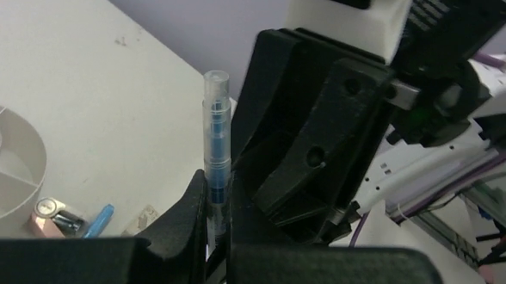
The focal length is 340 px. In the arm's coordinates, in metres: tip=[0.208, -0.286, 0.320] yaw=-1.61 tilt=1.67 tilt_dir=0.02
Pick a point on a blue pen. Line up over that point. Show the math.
Blue pen: pixel (101, 220)
Spot straight below the gripper: below the image
Error right in the image ≈ -0.017 m
Error up in the image ≈ 0.146 m
Image right, in the arm's axes = (cos(yaw), sin(yaw)) = (cos(-1.61), sin(-1.61)) = (-0.039, -0.999)
Image up, in the arm's axes = (-sin(yaw), cos(yaw)) = (0.999, -0.039)
Move = error right × image right + error up × image up = -0.017 × (-0.039, -0.999) + 0.146 × (0.999, -0.039) = (0.147, 0.011) m
Goal = tip + move = (0.208, -0.286) + (0.147, 0.011) = (0.355, -0.275) m
Length of the move = √(0.147² + 0.011²) = 0.147 m
Lined up already (within 0.02 m)? 0.147 ≥ 0.02, so no
